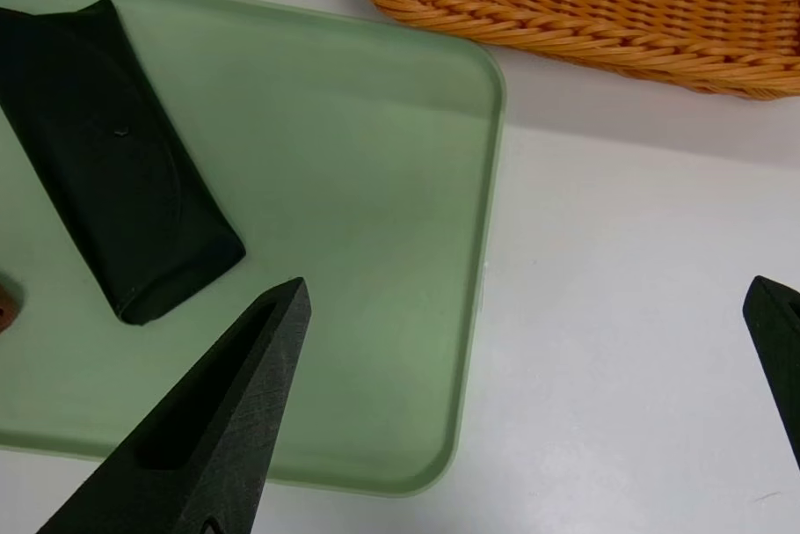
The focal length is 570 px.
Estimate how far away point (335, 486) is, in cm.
33.5
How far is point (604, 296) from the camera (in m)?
0.352
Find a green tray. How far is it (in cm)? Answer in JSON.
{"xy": [348, 265], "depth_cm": 33.9}
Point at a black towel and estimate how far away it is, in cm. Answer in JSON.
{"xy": [103, 167], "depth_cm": 29.5}
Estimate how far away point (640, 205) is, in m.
0.355
